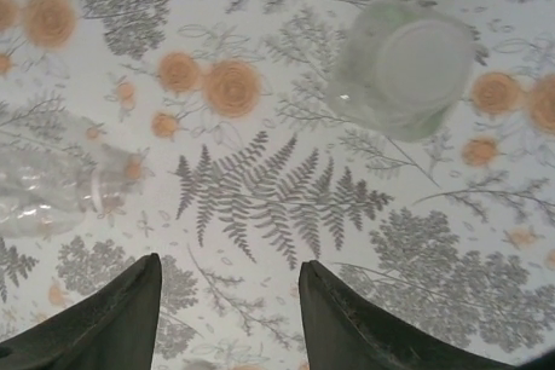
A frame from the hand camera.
Would the bottle at pixel [21, 192] take up more of the picture if it were relocated to the pale whitish cap at pixel [423, 59]'s position? Answer: yes
Compared with the spot now at the image centre, does the bottle at pixel [21, 192] slip out of the picture earlier or later when the camera turns left? Answer: later
Consider two claims. First: the pale whitish cap at pixel [423, 59] is farther from the lens than the bottle at pixel [21, 192]. Second: the bottle at pixel [21, 192] is farther from the lens than the pale whitish cap at pixel [423, 59]. Which one is correct, the first claim or the second claim? Answer: the second claim
If the arm must grab whichever item is horizontally nearer the right edge of the image, which does it take, the pale whitish cap at pixel [423, 59] or the bottle at pixel [21, 192]? Answer: the pale whitish cap
